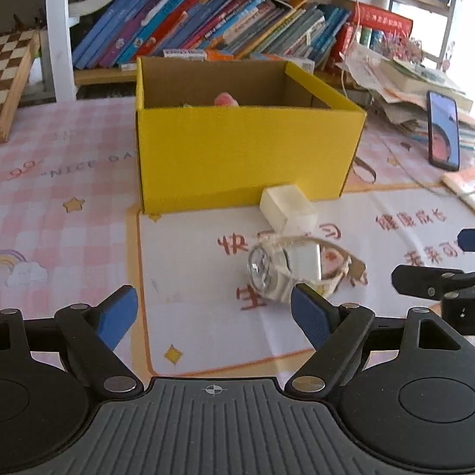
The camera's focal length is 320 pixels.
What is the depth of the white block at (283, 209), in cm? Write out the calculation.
Physical size ≈ 5.8 cm
Edges: (261, 211), (316, 208)
Size in the image = √((316 - 261)² + (211 - 208)²) = 55 px
Depth = focal length × physical size / size in the image = 320 × 5.8 / 55 = 33.7 cm
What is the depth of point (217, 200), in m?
0.339
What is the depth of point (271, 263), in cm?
23.9
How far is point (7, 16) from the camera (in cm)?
62.1
